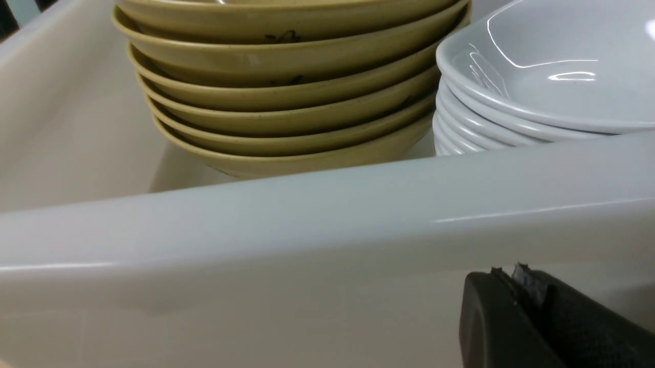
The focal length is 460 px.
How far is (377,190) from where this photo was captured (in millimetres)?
138

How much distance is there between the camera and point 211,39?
23.0 cm

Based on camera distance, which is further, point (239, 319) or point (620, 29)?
point (620, 29)

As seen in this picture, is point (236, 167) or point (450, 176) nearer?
point (450, 176)

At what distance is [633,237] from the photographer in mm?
130

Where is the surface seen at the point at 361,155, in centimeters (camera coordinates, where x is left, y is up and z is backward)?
(-1.9, 2.1, -27.4)

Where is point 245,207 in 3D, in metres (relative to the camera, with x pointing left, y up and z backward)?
(0.025, -0.005, -0.140)

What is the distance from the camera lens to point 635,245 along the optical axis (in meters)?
0.13

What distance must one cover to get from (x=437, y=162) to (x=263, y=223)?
5.6cm

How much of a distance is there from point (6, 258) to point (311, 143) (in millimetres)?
159

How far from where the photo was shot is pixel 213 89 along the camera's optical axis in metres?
0.25

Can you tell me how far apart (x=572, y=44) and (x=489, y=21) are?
43 mm

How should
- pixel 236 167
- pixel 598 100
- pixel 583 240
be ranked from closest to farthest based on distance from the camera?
pixel 583 240
pixel 598 100
pixel 236 167

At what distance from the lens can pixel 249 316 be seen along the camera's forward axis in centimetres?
14.7

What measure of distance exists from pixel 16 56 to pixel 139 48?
0.274 ft

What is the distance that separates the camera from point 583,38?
0.770 feet

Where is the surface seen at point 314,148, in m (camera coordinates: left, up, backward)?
(0.009, 0.024, -0.267)

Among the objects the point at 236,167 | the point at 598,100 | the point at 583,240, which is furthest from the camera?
the point at 236,167

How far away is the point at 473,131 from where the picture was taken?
19.2cm

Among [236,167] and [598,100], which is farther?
[236,167]

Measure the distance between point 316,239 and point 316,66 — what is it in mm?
130

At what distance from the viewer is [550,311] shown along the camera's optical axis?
0.318 ft

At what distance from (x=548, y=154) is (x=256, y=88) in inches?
6.02
